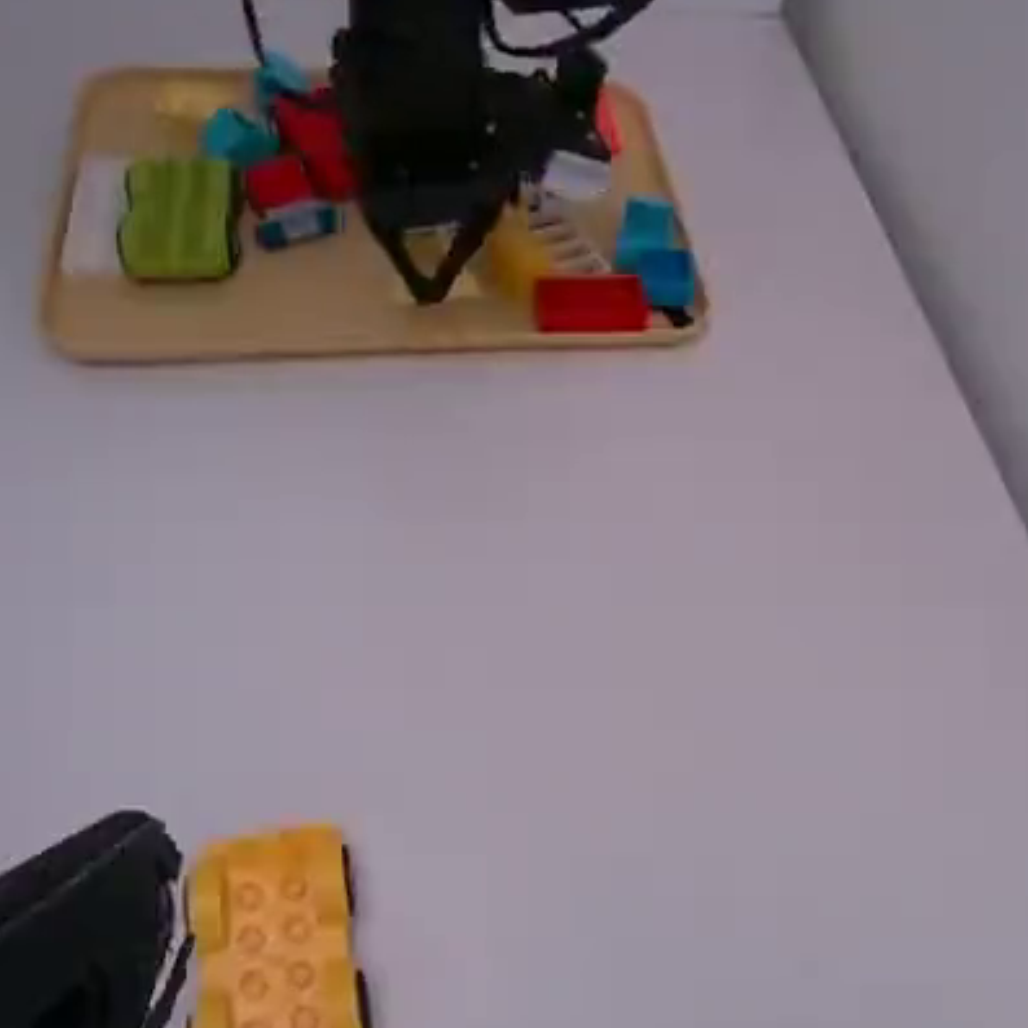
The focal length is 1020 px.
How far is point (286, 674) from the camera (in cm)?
45.7
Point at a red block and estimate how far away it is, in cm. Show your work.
Position in the image: (596, 301)
Endpoints: (534, 304), (646, 304)
Span in the image = 646 − 534 = 112 px
Actual span ≈ 6.6 cm
Depth = focal length × actual span ÷ span in the image = 1020 × 6.6 ÷ 112 = 60.1 cm
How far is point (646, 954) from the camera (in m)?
0.412
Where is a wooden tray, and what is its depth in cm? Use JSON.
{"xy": [327, 299], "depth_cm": 59.4}
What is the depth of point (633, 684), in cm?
48.3
